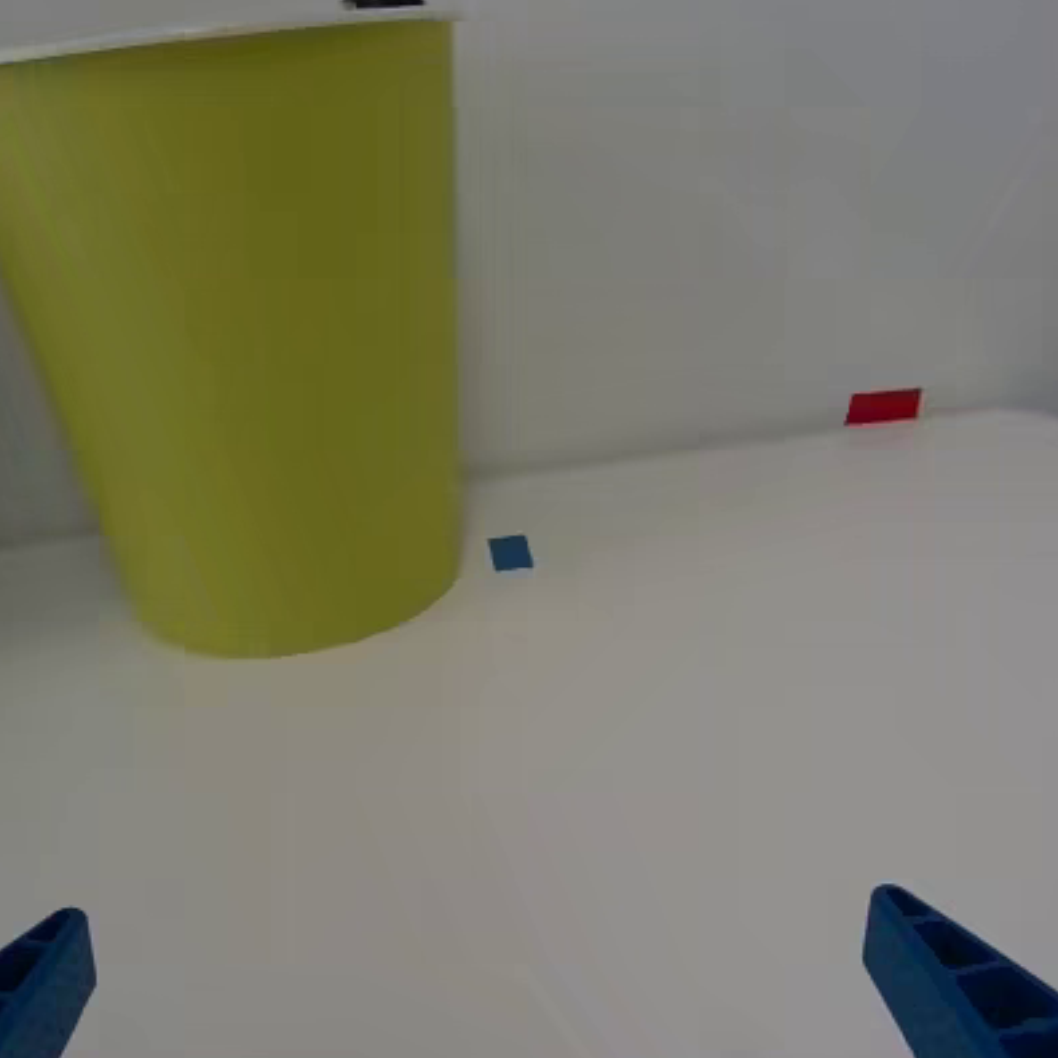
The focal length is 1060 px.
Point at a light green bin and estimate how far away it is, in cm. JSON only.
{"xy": [247, 338], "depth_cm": 37.1}
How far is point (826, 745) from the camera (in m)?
0.352
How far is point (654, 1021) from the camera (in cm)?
26.0
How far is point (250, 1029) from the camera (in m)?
0.270
